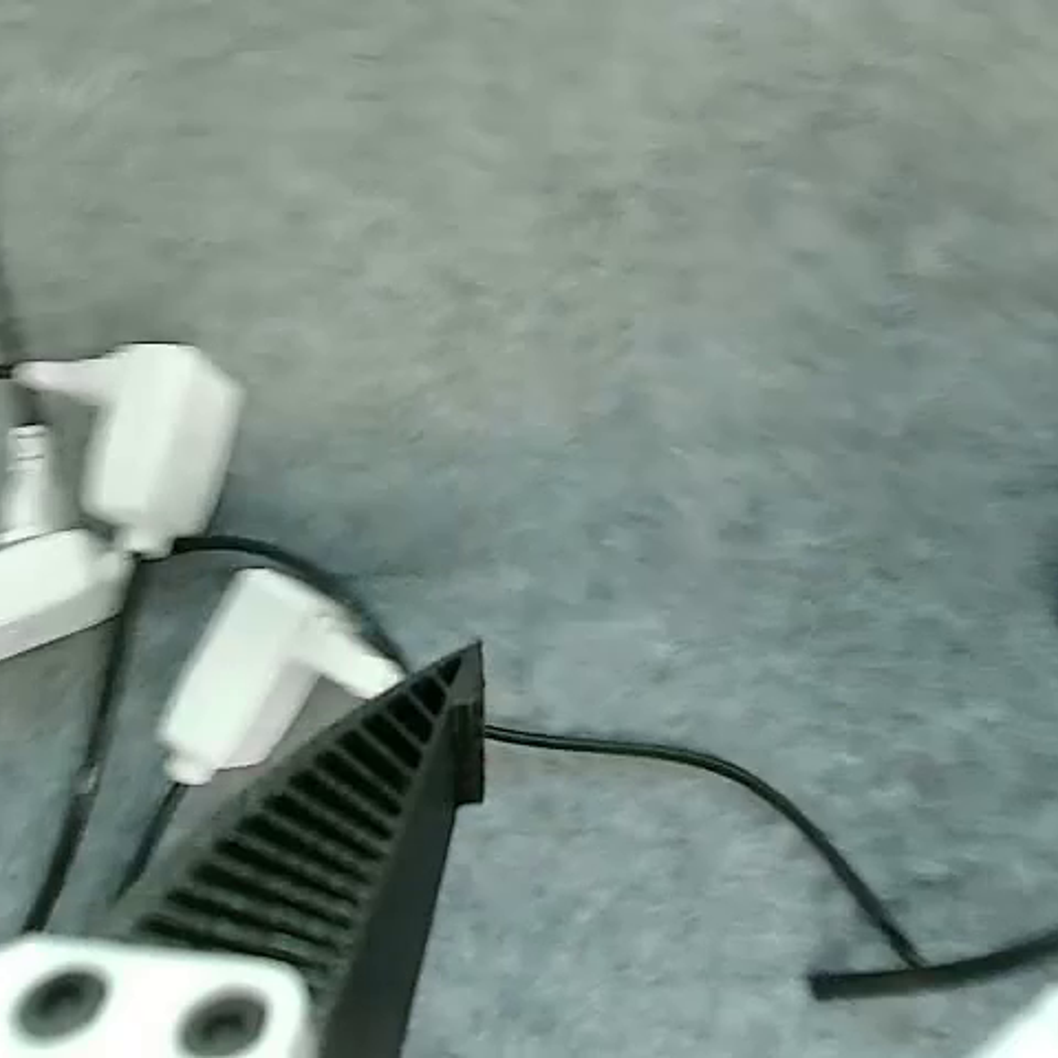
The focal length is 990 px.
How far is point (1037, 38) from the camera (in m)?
0.258
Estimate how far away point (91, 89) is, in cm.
32.5
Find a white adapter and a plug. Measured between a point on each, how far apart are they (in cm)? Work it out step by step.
White adapter: pixel (168, 406), depth ≈ 26.2 cm
Plug: pixel (40, 589), depth ≈ 26.1 cm
Difference across the image ≈ 5.8 cm
Depth difference = 26.2 - 26.1 = 0.1 cm
Total distance = √(difference across the image² + depth difference²) = √(5.8² + 0.1²) = 5.8 cm
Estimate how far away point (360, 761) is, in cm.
10.9
